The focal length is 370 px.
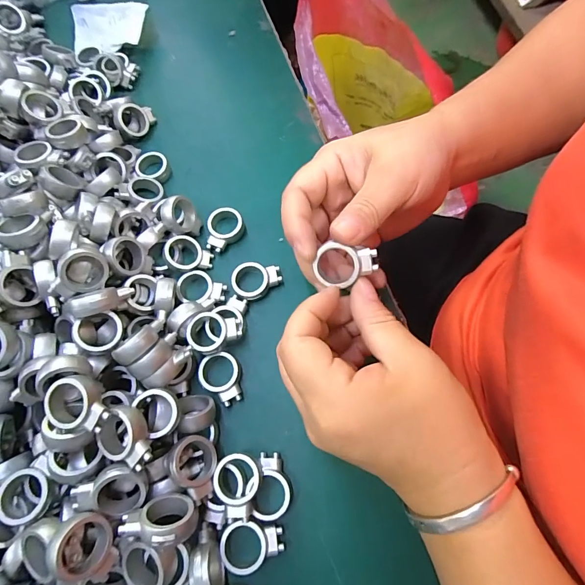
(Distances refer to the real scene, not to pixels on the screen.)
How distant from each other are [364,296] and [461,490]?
0.10 meters

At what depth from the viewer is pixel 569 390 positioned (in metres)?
0.16

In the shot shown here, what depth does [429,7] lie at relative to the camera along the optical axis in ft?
4.34

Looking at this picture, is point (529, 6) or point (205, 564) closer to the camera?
point (205, 564)

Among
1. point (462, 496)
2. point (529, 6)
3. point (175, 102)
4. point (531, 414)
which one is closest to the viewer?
point (462, 496)

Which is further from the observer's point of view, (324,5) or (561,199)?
(324,5)

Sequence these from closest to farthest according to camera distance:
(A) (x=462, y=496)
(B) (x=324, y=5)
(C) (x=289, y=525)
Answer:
(A) (x=462, y=496), (C) (x=289, y=525), (B) (x=324, y=5)

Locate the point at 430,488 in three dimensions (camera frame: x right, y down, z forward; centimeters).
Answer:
(5.8, 8.2, 15.4)

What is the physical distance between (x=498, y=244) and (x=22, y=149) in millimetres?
406

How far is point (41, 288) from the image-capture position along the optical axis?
218mm

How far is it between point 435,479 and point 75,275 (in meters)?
0.22

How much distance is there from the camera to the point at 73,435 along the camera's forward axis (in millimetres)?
183

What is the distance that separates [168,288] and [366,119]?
661 millimetres

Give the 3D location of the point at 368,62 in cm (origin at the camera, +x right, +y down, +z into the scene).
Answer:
(12.2, -36.8, 58.8)

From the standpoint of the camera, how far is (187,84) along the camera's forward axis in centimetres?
33.9

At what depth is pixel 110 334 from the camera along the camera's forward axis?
0.749 ft

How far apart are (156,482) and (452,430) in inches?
6.04

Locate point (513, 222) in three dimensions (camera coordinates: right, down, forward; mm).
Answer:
(219, -69, 364)

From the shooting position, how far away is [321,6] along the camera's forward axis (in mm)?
518

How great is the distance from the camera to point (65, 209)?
25.9 cm

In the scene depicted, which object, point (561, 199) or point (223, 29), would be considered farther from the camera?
point (223, 29)

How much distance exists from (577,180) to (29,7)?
19.78 inches

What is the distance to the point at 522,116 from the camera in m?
0.24
